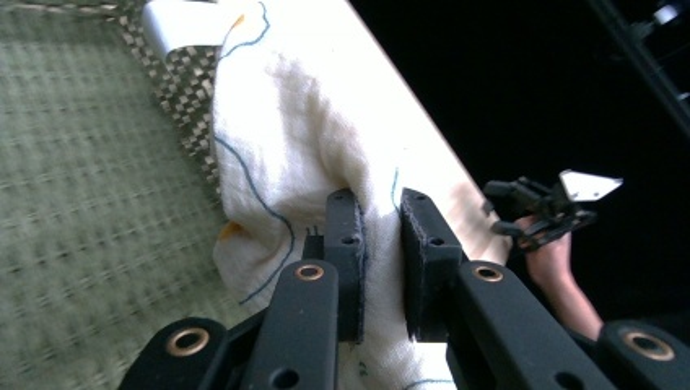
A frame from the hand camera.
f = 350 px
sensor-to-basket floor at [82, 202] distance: 23.0 cm
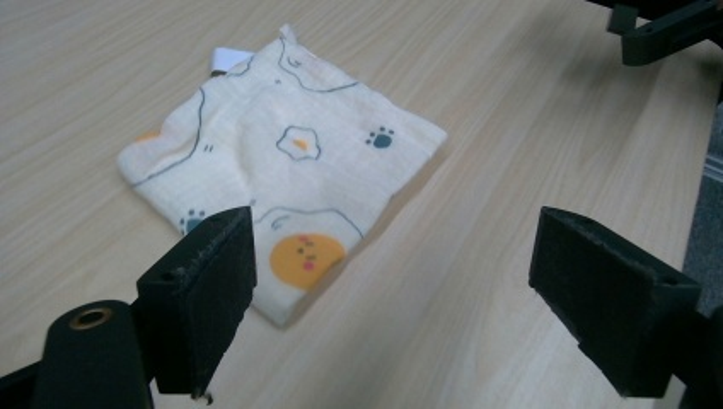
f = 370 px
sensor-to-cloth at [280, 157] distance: 22.1 cm
